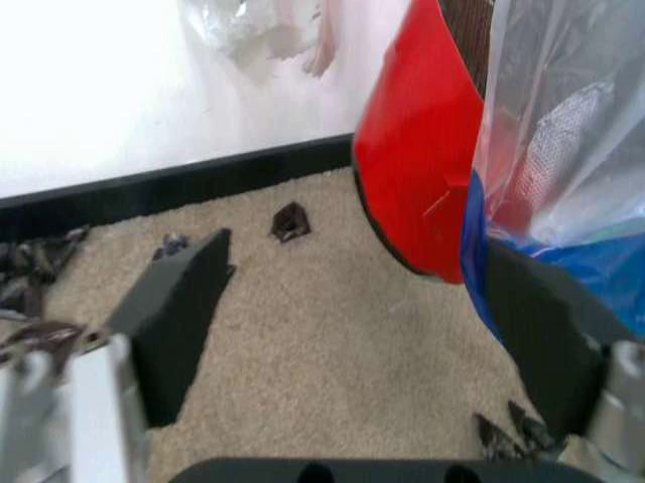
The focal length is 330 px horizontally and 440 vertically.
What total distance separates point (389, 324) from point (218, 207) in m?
0.27

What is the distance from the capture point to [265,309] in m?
0.40

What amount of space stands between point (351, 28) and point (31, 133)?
1.230 ft

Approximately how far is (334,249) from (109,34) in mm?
316

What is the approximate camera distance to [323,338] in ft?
1.29

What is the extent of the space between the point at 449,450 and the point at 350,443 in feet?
0.36

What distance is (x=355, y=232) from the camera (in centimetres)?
49.6

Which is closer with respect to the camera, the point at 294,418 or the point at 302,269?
the point at 294,418

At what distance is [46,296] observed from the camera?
354 millimetres

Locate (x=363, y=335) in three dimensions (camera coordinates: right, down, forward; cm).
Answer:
(5.3, 8.2, 40.6)

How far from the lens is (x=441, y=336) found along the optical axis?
1.400ft

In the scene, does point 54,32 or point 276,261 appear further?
point 276,261

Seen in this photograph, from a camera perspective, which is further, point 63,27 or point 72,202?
point 72,202

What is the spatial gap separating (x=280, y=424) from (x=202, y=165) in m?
0.27

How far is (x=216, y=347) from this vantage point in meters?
0.36

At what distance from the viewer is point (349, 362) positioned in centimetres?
38.2

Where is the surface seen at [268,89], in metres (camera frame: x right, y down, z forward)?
(-0.068, -0.155, 0.425)

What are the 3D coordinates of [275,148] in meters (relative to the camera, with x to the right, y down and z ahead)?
(-0.066, -0.109, 0.479)

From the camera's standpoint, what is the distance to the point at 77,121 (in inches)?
13.40

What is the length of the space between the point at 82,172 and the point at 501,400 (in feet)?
1.75

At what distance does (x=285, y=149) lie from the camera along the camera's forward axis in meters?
0.48
